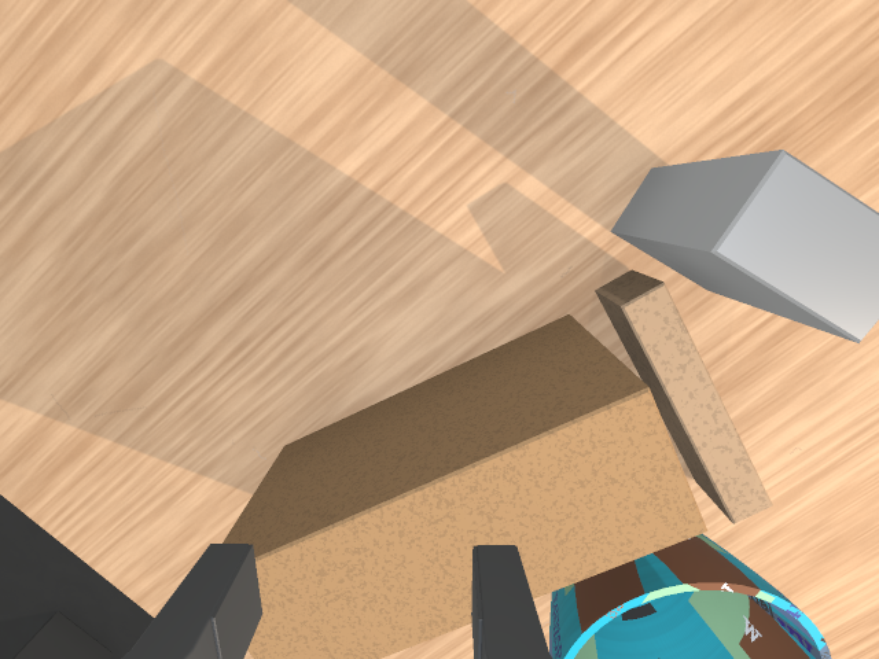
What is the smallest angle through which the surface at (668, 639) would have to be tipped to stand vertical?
roughly 16°
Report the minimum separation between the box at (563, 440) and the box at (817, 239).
roughly 3.6 cm
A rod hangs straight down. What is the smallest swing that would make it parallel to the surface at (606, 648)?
roughly 16°
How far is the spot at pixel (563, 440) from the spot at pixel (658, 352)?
roughly 6.8 cm
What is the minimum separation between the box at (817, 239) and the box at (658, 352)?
roughly 0.8 cm
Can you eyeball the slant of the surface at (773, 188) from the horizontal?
roughly 0°
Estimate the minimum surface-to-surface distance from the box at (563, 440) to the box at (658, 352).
roughly 1.3 cm
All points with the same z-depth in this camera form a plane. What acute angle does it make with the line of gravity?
roughly 75°
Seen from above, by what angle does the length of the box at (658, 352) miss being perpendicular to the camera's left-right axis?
roughly 32°
